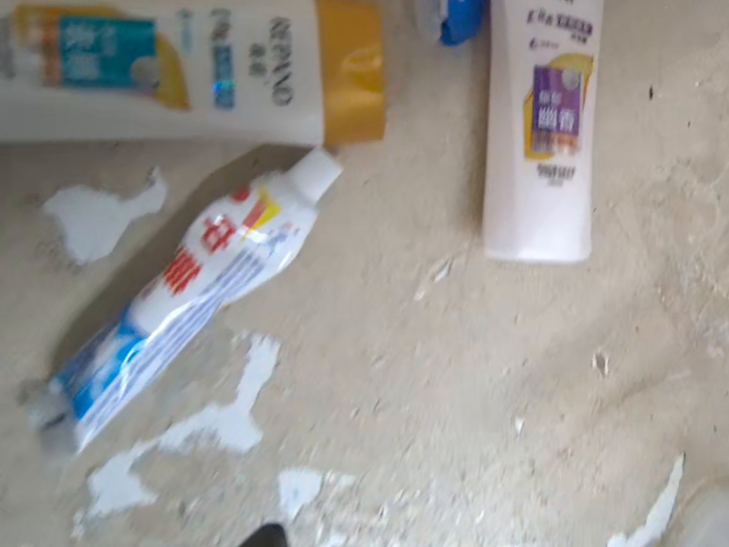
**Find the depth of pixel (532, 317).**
22.6 centimetres.

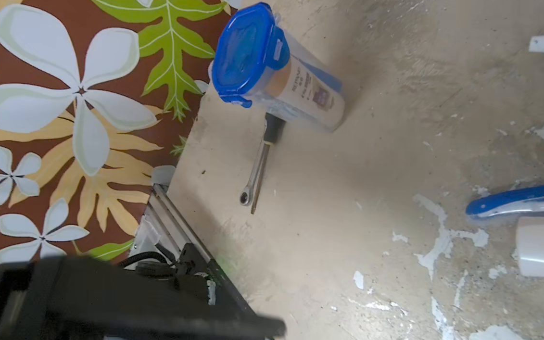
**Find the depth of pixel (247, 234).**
47.2 centimetres.

